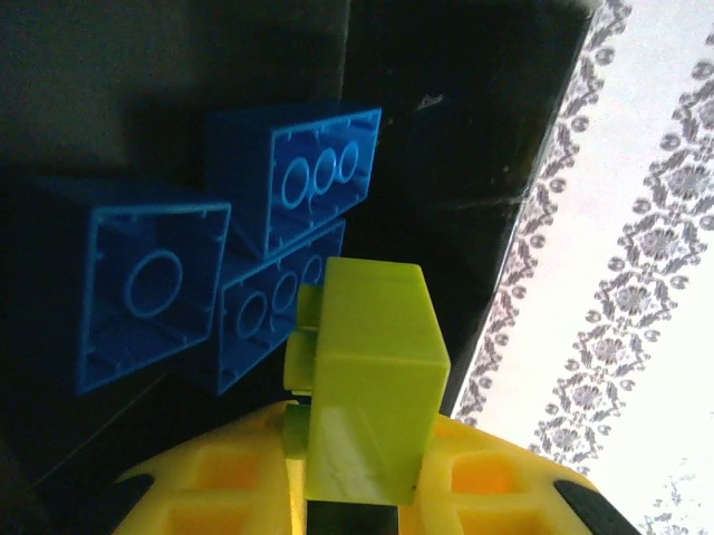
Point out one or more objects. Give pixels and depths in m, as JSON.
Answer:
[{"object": "lime green brick", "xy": [367, 367], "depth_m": 0.065}, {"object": "black bin", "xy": [446, 145], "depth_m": 0.145}]

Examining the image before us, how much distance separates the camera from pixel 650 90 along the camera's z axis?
0.385 metres

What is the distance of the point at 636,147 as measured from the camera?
401 mm

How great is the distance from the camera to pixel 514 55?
0.398 feet

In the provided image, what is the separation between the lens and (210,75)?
10.4 centimetres

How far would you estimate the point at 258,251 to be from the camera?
0.108 m

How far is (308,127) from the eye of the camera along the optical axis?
0.363 ft

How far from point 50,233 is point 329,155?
0.078m

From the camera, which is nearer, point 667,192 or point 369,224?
point 369,224

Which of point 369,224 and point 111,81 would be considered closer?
point 111,81

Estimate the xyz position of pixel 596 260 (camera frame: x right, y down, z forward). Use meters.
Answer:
(0.249, -0.011, 0.439)

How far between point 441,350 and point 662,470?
0.548m

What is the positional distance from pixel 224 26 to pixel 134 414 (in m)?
0.101

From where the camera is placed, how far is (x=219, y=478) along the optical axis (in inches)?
2.83

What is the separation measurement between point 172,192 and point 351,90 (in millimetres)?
98

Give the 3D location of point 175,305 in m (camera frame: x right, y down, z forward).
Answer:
(-0.037, 0.007, 0.094)

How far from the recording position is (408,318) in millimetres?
75

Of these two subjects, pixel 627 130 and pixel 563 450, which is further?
pixel 563 450
